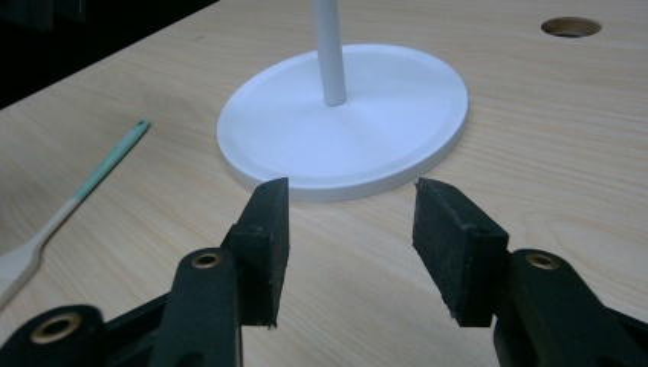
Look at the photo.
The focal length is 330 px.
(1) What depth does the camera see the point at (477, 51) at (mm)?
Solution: I'd say 325 millimetres.
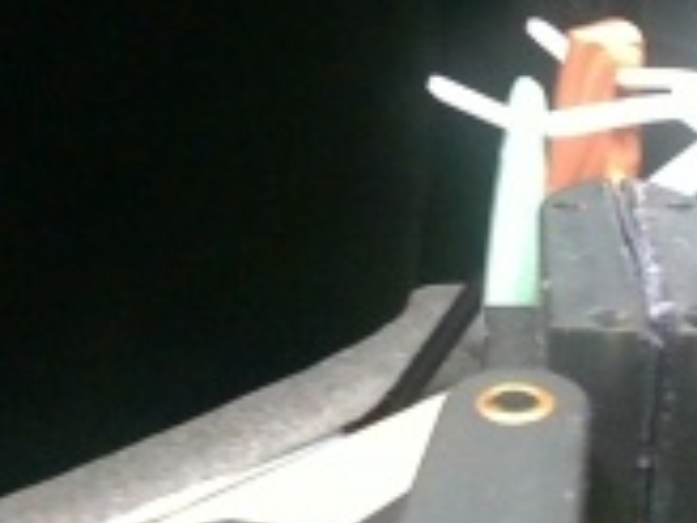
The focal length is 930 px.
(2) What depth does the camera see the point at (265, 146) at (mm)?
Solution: I'd say 1430 millimetres.
